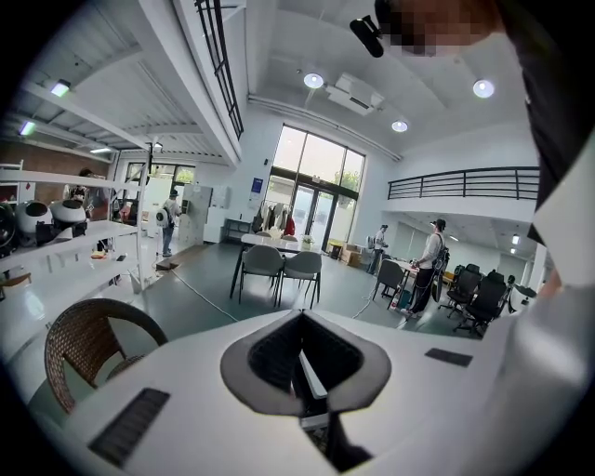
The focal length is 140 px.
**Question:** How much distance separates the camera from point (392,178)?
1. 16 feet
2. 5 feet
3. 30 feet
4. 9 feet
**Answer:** 1. 16 feet

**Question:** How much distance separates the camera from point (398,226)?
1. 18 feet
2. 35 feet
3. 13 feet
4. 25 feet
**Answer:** 1. 18 feet

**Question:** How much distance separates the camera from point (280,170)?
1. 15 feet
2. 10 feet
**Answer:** 1. 15 feet

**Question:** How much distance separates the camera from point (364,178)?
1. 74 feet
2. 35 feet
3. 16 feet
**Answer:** 3. 16 feet

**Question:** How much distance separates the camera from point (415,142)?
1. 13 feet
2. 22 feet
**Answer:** 1. 13 feet

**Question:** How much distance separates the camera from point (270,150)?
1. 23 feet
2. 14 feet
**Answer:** 2. 14 feet

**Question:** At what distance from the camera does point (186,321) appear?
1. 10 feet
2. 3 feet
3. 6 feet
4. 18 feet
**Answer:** 2. 3 feet

